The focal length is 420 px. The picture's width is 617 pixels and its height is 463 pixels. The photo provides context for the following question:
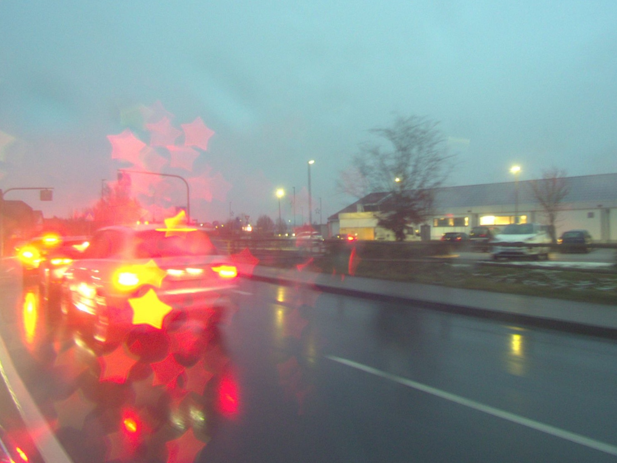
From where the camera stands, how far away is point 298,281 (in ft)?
42.5

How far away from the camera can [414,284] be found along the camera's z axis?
37.1 ft

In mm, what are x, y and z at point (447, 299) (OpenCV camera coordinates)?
(2994, 1422, 8815)

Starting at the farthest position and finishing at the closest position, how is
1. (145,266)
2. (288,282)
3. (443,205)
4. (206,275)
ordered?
(443,205) → (288,282) → (206,275) → (145,266)

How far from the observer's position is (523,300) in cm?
893

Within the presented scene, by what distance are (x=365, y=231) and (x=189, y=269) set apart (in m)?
49.0

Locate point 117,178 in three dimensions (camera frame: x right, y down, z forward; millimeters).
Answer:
(-13347, -3593, 29705)

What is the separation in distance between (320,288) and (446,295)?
137 inches

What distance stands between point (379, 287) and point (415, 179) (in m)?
11.5

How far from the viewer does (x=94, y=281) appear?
6.01m

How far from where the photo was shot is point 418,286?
1098 centimetres

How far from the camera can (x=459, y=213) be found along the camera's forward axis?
152 ft

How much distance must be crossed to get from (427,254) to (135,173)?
21.5 metres

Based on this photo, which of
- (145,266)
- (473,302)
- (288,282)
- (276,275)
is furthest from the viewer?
(276,275)

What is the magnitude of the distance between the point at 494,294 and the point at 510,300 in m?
0.87

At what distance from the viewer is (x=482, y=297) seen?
9440 millimetres

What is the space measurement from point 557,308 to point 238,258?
6.59 m

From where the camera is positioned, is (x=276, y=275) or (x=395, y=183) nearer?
(x=276, y=275)

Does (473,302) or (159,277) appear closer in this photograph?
(159,277)

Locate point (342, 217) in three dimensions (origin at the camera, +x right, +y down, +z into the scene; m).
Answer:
(4.71, -1.88, 56.82)

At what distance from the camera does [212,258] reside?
5934mm

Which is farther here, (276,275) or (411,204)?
(411,204)

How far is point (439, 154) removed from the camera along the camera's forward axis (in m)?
19.3
